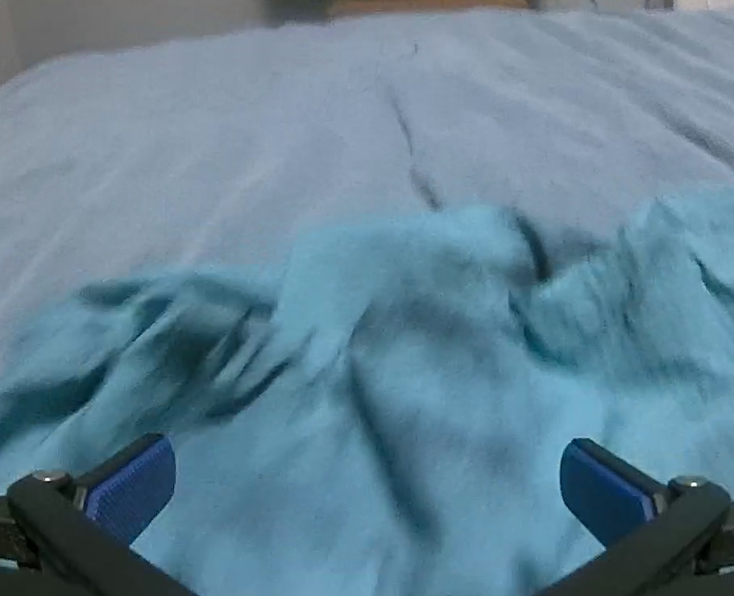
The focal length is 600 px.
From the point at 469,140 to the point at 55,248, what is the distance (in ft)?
1.041

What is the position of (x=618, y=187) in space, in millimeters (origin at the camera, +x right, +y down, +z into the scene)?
(169, -73, 372)

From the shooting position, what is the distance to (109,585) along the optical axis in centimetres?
6.0

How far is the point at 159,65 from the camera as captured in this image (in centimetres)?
75.7

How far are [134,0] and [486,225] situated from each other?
72.71 inches

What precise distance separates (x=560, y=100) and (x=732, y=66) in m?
0.280

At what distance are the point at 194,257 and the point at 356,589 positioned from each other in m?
0.227

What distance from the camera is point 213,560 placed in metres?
0.195

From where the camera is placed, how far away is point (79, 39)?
5.800ft

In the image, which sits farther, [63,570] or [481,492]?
[481,492]

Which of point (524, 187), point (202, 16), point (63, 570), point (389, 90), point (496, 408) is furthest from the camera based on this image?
point (202, 16)

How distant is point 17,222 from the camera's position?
41.4cm

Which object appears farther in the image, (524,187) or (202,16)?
(202,16)

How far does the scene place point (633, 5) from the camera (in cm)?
148.3

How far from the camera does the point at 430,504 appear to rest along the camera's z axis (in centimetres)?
20.8

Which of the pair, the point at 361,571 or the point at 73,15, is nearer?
the point at 361,571

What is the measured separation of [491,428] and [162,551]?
13.7 cm

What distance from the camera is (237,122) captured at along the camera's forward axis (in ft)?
1.757

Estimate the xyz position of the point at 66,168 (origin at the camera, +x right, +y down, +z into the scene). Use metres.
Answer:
(-0.274, -0.117, 0.488)

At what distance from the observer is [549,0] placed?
1528 millimetres

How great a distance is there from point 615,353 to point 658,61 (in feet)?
1.663

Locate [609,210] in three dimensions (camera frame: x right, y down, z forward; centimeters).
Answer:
(15.1, -5.4, 34.9)

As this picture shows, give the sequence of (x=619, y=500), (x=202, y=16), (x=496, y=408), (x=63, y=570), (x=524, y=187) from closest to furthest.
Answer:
(x=63, y=570)
(x=619, y=500)
(x=496, y=408)
(x=524, y=187)
(x=202, y=16)
